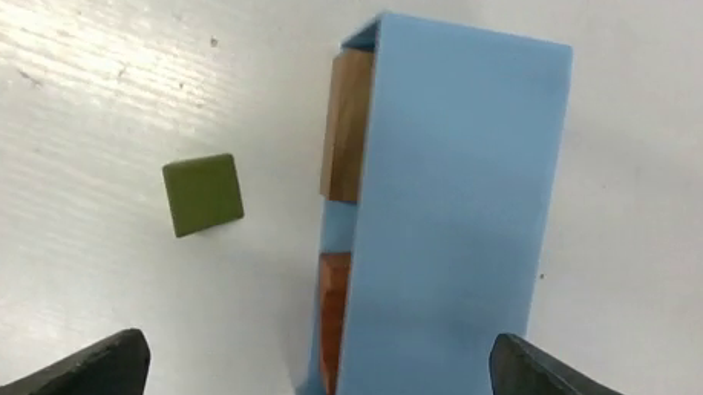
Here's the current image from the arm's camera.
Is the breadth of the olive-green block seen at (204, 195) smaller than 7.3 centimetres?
Yes.
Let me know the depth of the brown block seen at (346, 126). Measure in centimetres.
25.1 centimetres.
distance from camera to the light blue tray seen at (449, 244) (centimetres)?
20.6 centimetres.
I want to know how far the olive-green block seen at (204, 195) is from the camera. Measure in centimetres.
25.6 centimetres.
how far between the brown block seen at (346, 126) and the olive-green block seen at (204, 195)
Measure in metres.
0.067 metres.
